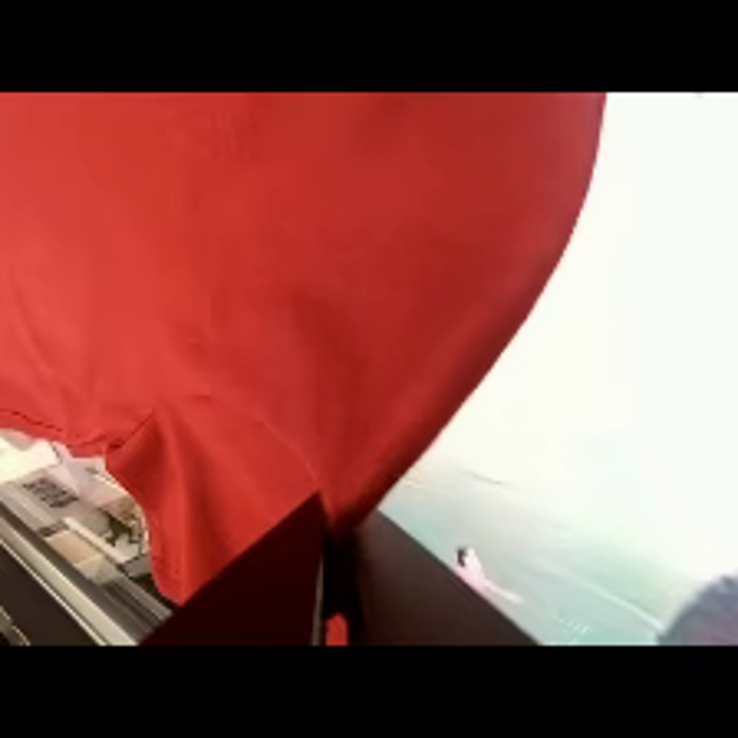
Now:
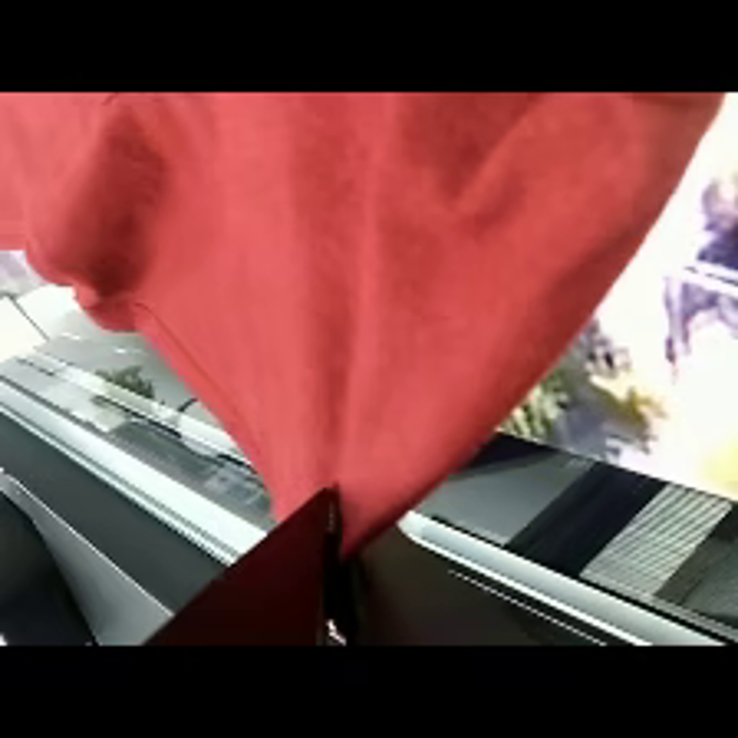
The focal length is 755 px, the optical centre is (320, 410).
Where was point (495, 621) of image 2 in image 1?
on the gripper
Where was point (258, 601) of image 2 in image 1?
on the gripper
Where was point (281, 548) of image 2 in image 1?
on the gripper
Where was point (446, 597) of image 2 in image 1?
on the gripper
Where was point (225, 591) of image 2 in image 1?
on the gripper
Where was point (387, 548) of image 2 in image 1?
on the gripper
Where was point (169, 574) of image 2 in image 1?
out of view
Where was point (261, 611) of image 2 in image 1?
on the gripper
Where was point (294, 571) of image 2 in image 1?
on the gripper
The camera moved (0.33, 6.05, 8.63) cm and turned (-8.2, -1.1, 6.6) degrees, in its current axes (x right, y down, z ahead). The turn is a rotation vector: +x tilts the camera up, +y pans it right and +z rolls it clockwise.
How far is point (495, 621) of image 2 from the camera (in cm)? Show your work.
Same point in image 1: it moves with the camera, so can't triangulate
Depth ≈ 10.6 cm
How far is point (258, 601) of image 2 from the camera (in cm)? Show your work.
Same point in image 1: it moves with the camera, so can't triangulate
Depth ≈ 11.1 cm
